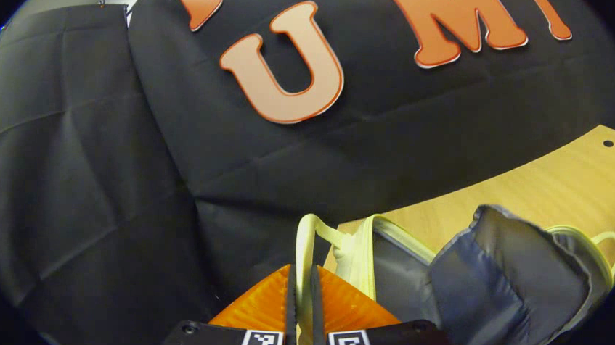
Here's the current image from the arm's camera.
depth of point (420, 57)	37.2 cm
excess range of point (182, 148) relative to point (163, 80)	10.5 cm
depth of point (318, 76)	43.7 cm
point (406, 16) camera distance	32.9 cm
